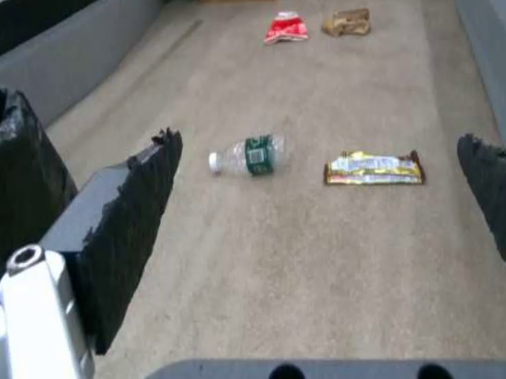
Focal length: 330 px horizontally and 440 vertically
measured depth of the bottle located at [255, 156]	72.6 centimetres
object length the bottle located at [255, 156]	17.6 centimetres
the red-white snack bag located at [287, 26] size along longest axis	14.2 centimetres
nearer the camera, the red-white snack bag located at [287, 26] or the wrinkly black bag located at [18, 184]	the wrinkly black bag
